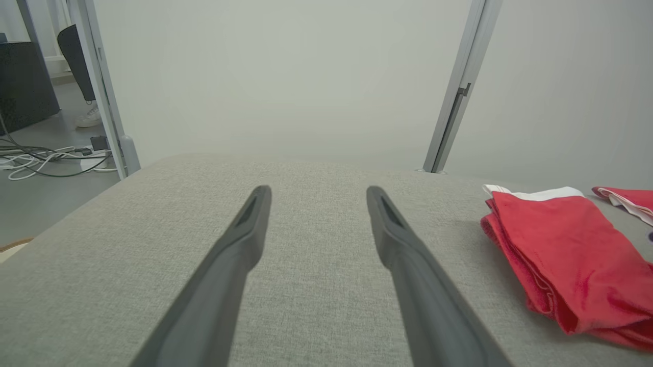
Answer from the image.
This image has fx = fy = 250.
Prompt: From where the camera stands, is the spot at (405,285) or the spot at (258,281) closer?
Response: spot at (405,285)

Prompt: Range to the spot at (561,40) (meters)? Digits only.
Response: 0.579

Prompt: closer one? the spot at (184,133) / the spot at (400,69)
Response: spot at (400,69)

